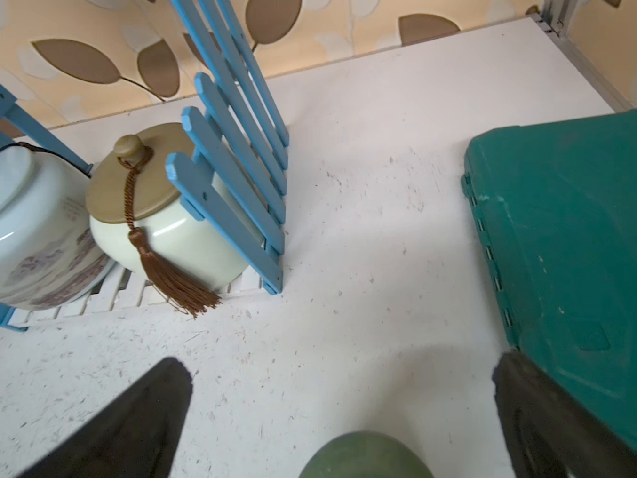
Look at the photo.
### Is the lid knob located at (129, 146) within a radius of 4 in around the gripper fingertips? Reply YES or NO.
NO

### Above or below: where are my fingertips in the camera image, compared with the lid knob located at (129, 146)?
below

